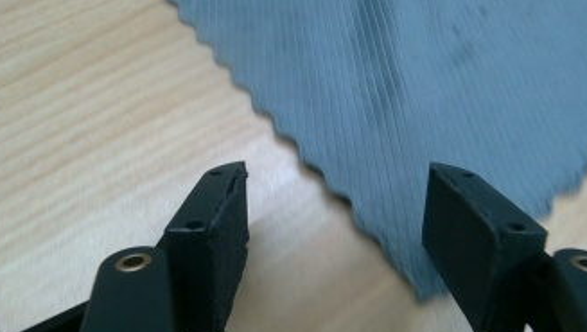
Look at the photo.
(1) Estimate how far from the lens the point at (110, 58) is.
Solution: That's 14.5cm.
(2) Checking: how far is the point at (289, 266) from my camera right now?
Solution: Maybe 10.7cm.
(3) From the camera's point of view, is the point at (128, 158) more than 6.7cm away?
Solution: yes
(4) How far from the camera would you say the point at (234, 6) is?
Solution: Looks like 16.0cm.
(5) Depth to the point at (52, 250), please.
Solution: It's roughly 10.8cm from the lens.
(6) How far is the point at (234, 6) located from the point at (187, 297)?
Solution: About 12.6cm apart.
